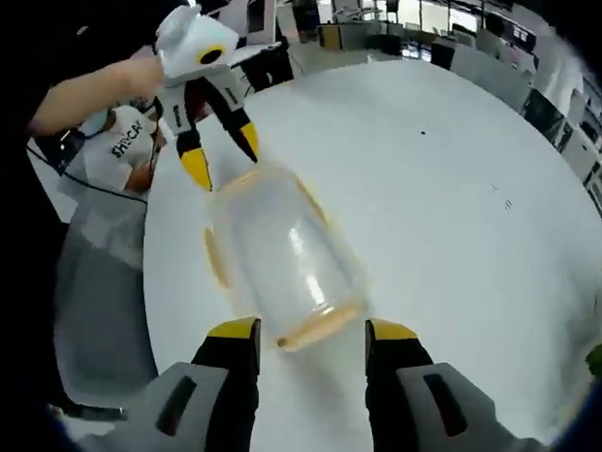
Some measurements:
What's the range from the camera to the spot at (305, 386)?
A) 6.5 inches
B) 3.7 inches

A

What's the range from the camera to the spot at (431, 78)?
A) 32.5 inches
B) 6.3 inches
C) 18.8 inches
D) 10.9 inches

C

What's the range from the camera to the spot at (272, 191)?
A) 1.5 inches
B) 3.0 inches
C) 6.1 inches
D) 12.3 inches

D

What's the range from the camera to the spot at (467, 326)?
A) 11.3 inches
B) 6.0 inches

B

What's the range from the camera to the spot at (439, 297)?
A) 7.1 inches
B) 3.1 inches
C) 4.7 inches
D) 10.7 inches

A

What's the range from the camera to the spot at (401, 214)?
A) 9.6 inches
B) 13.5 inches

A

